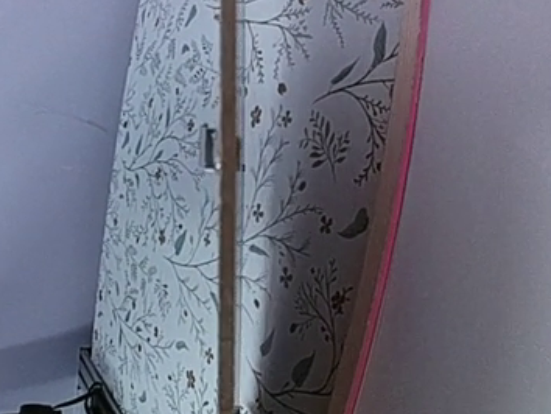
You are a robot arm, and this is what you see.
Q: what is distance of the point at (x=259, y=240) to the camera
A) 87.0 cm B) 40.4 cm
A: B) 40.4 cm
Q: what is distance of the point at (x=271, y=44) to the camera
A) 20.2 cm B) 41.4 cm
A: B) 41.4 cm
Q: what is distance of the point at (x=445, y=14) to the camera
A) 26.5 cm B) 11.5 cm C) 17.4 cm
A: A) 26.5 cm
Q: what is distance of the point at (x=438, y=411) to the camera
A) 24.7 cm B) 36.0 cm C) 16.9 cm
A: A) 24.7 cm
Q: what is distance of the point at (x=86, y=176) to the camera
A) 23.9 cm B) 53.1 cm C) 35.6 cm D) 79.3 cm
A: D) 79.3 cm
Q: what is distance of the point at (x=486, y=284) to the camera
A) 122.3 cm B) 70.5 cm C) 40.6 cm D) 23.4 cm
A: D) 23.4 cm
